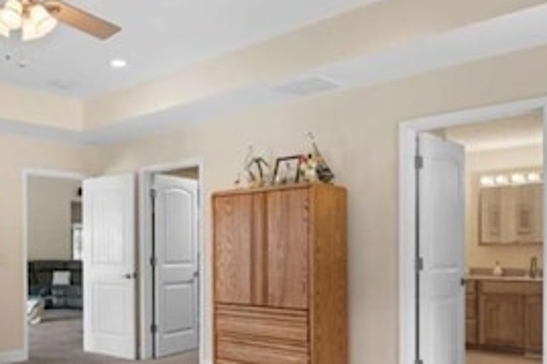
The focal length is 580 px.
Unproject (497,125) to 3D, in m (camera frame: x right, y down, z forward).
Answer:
(2.11, -0.51, 6.42)

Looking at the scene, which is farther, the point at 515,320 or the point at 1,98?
the point at 515,320

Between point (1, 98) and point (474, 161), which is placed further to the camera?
point (474, 161)

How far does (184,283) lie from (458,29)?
3.98 metres

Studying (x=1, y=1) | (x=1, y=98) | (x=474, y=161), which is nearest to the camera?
(x=1, y=1)

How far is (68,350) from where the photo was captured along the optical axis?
20.6 ft

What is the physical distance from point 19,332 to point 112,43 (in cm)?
317

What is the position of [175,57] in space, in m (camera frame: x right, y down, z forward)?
(-0.82, -0.99, 4.80)

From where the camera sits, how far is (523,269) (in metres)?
7.79

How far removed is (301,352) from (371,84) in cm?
205

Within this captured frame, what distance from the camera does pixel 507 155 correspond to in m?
7.97

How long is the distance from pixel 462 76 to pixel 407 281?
144cm

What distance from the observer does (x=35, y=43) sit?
169 inches

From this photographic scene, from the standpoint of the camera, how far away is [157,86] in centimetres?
522

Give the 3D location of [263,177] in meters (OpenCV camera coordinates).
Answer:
(-0.12, -0.02, 5.06)

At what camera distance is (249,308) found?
4508mm

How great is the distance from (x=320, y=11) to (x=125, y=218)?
3143 mm

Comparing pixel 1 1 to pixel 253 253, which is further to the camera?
pixel 253 253

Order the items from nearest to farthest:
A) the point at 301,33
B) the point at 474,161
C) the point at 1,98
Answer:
the point at 301,33 → the point at 1,98 → the point at 474,161

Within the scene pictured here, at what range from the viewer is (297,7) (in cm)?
400

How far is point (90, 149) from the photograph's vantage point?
6.55m

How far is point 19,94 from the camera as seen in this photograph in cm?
529

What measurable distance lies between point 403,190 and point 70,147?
146 inches
